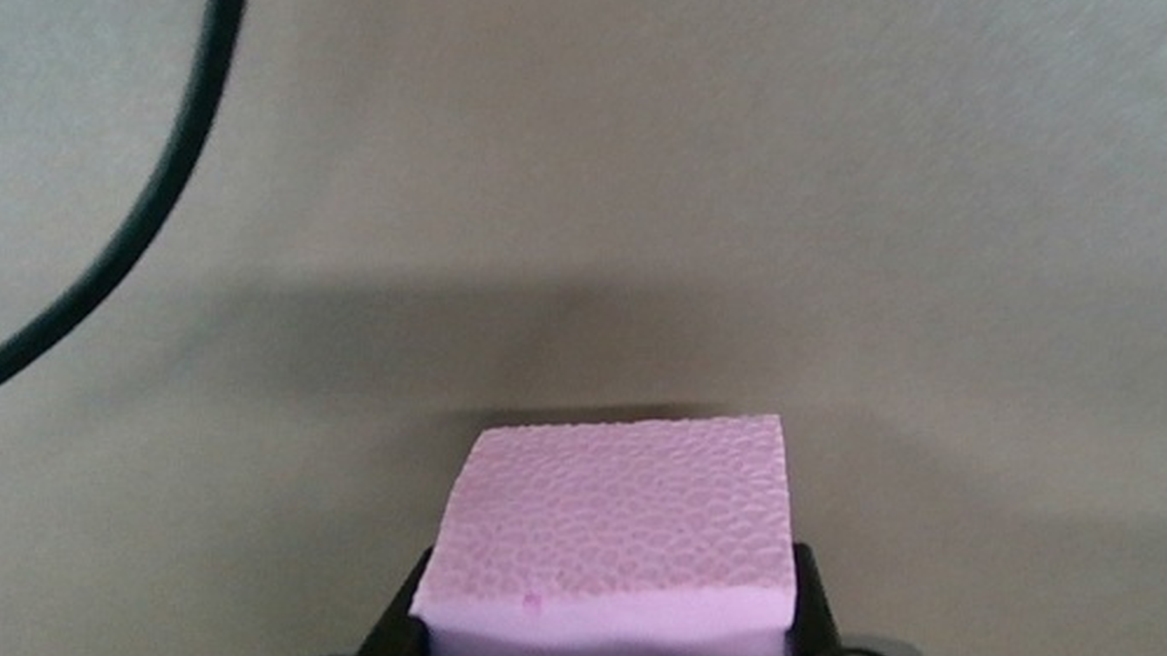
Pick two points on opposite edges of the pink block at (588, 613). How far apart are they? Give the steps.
Physical size ~ 5.4 cm
Edges: (415, 613), (790, 613)
Size in pixels = 790 - 415 = 375 px
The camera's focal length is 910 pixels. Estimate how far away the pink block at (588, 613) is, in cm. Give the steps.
Depth = focal length * physical size / size in pixels = 910 * 5.4 / 375 = 13.1 cm
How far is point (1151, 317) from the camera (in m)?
0.204
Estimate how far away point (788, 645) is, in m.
0.127
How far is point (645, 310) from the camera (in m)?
0.213
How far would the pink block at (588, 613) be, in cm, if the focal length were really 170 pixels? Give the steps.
Depth = focal length * physical size / size in pixels = 170 * 5.4 / 375 = 2.4 cm
